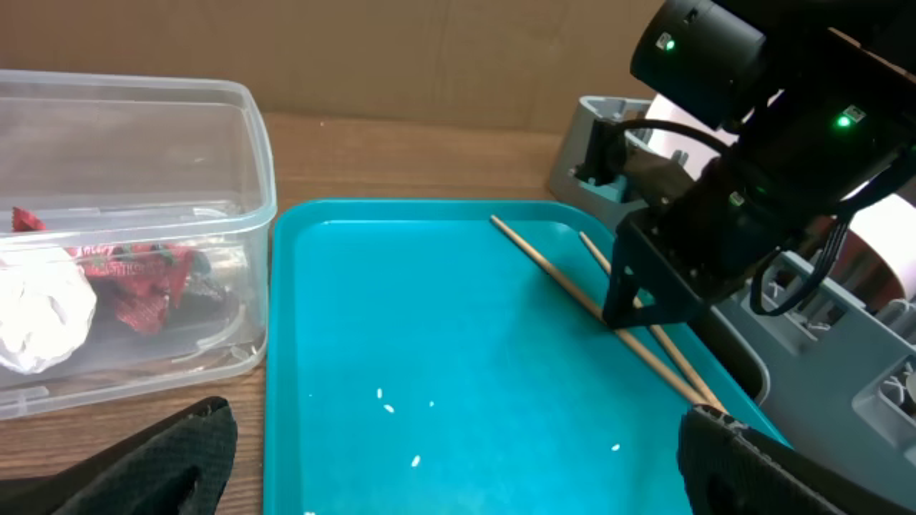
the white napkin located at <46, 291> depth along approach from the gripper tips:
12.3 cm.
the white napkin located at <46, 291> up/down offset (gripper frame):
4.0 cm down.
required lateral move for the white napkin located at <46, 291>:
Left.
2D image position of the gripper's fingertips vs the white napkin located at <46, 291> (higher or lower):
Lower.
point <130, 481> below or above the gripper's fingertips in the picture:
Below.
